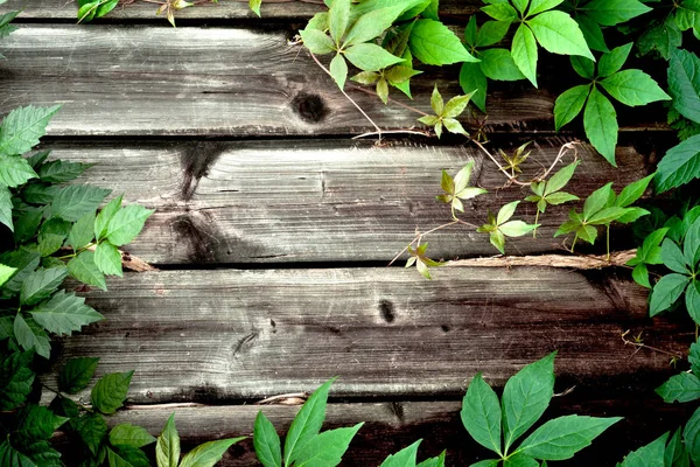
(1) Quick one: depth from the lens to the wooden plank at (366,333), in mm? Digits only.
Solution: 1090
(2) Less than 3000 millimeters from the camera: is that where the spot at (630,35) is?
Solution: Yes
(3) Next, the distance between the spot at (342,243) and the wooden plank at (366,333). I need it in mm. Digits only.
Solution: 104
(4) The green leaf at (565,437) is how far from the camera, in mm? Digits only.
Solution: 1005
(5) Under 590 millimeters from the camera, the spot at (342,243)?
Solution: No
